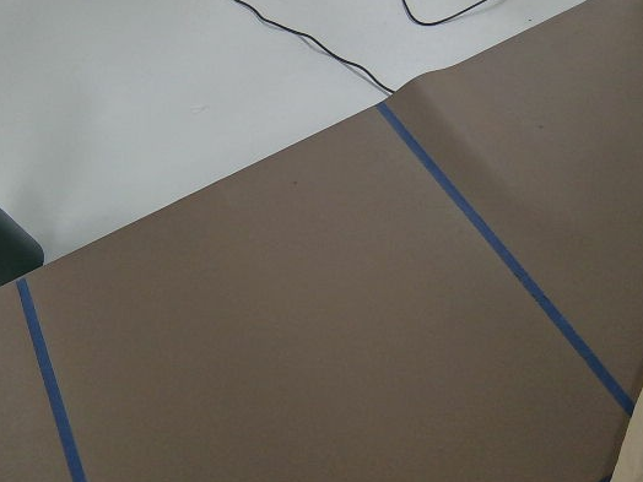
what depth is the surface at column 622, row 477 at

approx. 16 inches

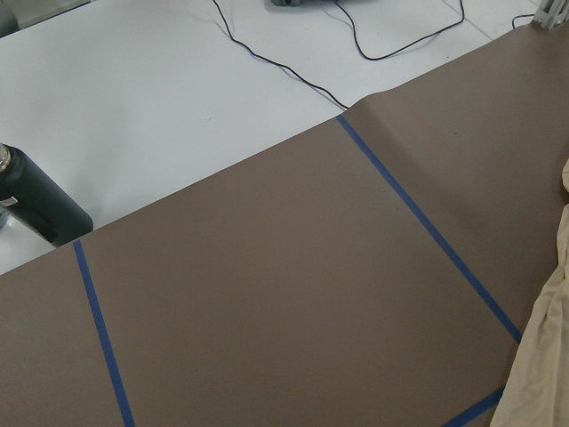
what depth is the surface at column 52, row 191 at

approx. 22 inches

